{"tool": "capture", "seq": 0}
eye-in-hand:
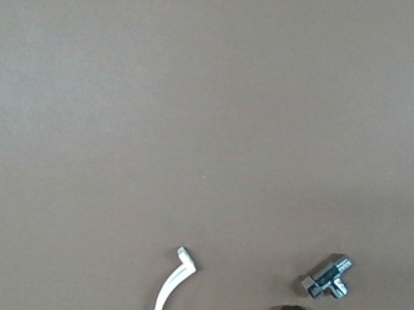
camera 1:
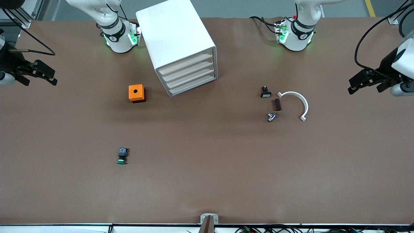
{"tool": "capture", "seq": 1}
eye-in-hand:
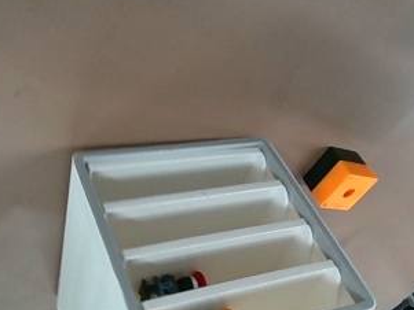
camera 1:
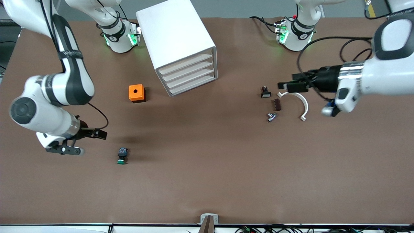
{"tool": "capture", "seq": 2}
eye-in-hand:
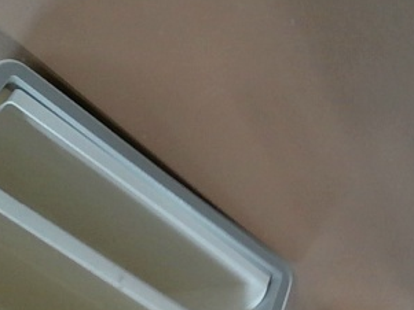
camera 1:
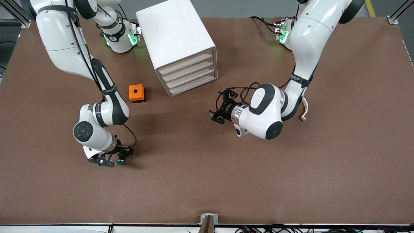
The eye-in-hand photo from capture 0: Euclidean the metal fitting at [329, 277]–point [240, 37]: 11.2 inches
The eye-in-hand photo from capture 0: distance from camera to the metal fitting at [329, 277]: 23.1 inches
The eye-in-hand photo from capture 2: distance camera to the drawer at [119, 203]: 16.1 inches
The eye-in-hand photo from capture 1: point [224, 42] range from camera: 24.6 inches
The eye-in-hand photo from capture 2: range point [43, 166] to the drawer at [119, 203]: 2.5 inches
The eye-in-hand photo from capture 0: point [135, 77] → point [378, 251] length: 13.4 inches
